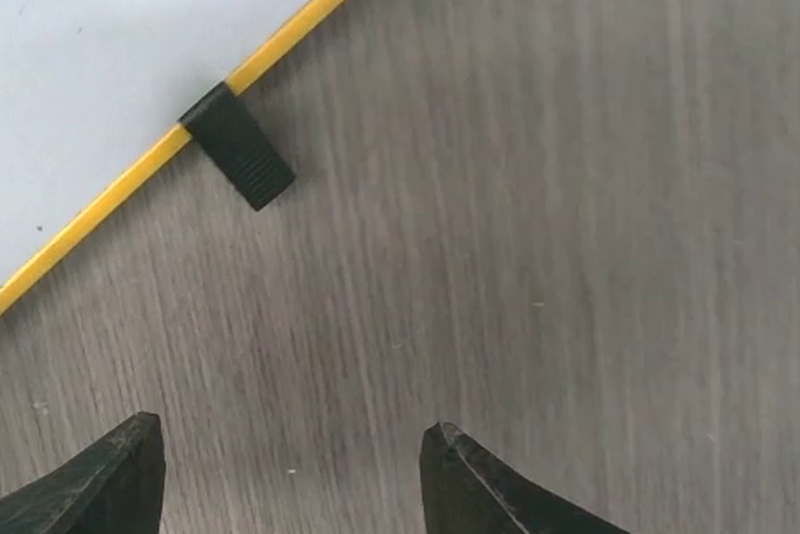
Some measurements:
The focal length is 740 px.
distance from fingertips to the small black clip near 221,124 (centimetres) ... 7
